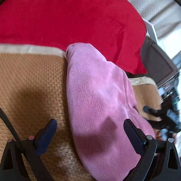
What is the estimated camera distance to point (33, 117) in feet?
0.411

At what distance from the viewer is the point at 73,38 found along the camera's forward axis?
30.1 cm

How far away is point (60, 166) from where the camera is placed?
9.8cm

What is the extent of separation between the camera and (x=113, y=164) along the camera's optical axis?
3.34 inches

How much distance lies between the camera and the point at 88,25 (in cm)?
30.2

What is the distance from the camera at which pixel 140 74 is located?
569 millimetres

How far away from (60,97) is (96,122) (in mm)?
102

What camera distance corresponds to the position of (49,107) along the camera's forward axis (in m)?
0.155

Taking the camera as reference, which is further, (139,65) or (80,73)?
(139,65)

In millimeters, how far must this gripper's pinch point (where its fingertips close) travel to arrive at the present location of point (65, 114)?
63

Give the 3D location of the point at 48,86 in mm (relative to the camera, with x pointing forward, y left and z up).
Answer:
(178, 95, 10)

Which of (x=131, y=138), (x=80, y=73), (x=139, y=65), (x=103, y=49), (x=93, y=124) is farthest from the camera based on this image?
(x=139, y=65)

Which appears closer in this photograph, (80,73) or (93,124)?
(93,124)

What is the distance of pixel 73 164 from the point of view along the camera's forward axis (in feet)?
0.364

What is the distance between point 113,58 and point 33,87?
39.3 cm

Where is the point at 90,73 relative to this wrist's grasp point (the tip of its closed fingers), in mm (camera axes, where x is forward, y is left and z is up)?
(36, -1, 76)

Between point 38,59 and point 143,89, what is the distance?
616mm

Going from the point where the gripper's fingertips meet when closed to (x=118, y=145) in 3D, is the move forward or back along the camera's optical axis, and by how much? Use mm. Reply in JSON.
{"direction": "back", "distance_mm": 23}

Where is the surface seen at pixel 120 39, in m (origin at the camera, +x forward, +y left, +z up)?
(0.394, -0.165, 0.288)

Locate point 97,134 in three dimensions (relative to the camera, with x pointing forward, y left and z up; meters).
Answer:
(0.112, -0.011, -0.063)

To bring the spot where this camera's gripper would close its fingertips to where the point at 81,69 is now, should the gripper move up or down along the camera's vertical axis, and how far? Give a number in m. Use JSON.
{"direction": "up", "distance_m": 0.085}

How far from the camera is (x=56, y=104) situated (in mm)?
167

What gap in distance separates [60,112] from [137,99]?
1.463ft

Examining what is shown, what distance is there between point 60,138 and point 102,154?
0.081 m

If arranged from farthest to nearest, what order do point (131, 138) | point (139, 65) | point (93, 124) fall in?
point (139, 65), point (93, 124), point (131, 138)

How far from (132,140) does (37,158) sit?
0.096 meters

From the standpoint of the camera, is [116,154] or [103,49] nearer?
[116,154]
